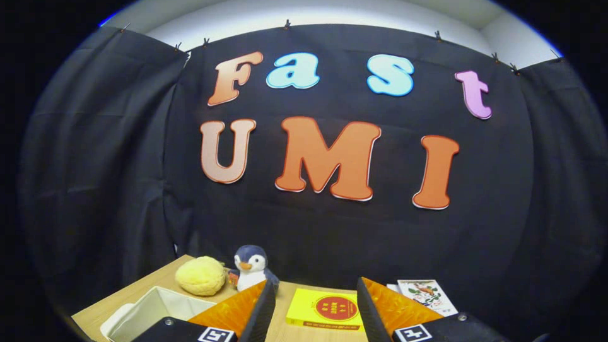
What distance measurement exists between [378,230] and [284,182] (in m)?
0.46

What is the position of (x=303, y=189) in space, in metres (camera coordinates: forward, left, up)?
(0.871, 0.002, -0.089)

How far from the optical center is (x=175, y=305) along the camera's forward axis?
1.119 ft

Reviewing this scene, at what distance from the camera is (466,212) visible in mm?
662

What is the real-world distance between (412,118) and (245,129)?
2.463 ft

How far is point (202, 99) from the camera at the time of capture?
3.550 ft

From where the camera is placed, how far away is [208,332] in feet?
0.17

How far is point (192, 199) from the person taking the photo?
43.99 inches

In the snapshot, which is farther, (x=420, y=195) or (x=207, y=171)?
(x=207, y=171)

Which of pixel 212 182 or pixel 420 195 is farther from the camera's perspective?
pixel 212 182

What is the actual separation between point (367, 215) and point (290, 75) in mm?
812

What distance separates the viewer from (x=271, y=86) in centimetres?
93.2

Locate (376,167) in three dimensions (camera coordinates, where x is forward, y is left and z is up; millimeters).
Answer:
(779, -285, 21)

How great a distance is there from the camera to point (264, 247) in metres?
0.93

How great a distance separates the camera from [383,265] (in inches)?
29.66

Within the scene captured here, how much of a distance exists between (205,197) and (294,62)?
95.3 centimetres

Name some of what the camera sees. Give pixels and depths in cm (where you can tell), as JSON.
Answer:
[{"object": "printed card", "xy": [426, 295], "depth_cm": 49.1}, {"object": "white box", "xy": [156, 317]}, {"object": "yellow book", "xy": [325, 309], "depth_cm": 51.6}, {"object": "penguin toy", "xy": [253, 267], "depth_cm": 59.7}]
